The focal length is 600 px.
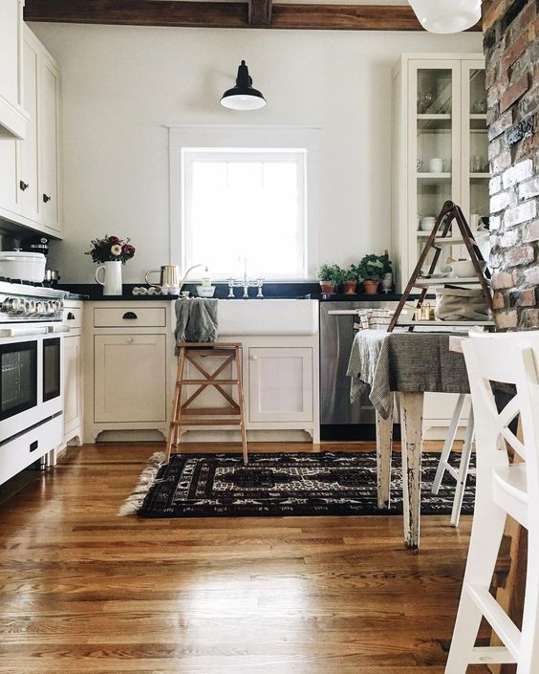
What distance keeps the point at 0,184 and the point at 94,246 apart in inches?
39.7

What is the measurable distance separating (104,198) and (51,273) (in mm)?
751

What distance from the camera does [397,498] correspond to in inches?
102

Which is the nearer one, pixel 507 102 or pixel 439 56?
pixel 507 102

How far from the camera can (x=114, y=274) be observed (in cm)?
404

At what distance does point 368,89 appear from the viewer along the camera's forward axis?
4.34 m

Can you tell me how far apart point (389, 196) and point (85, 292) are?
7.49ft

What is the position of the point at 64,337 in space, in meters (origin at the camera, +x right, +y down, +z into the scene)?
(-1.16, 0.00, 3.39)

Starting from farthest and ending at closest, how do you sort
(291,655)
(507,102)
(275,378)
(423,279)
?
(275,378) → (423,279) → (507,102) → (291,655)

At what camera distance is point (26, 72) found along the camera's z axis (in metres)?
3.56

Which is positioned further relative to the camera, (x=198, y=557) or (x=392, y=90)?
(x=392, y=90)

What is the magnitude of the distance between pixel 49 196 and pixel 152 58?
1.26 meters

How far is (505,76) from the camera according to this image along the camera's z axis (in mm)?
1815

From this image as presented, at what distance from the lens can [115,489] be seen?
2766mm

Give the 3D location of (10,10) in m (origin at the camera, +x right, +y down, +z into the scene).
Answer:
(-1.27, -1.59, 2.93)

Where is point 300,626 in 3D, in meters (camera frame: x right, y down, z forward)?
(0.08, 0.73, 1.51)

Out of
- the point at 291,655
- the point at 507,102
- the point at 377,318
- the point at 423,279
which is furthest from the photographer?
the point at 377,318

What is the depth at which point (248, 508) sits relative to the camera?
2.45 metres

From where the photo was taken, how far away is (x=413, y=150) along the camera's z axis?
407cm

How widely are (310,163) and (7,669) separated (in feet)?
12.2

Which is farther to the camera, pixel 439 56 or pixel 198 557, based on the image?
pixel 439 56

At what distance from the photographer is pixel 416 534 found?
2.03m

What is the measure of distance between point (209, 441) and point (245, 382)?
446mm
